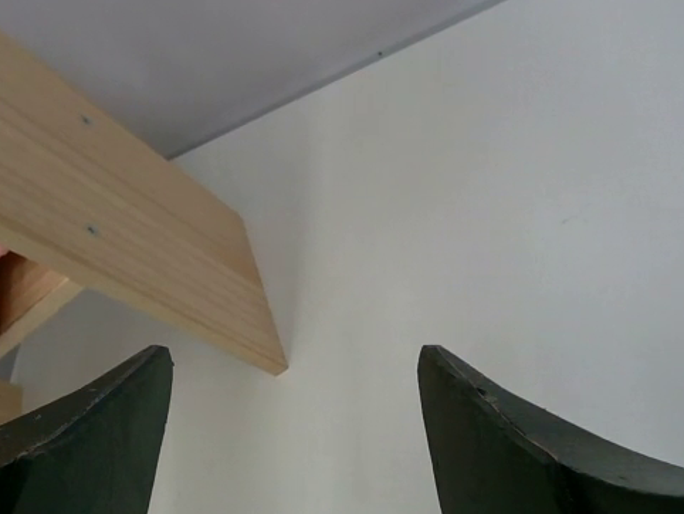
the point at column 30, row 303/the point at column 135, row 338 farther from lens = point at column 135, row 338
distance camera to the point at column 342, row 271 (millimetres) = 500
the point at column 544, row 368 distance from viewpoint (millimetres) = 374
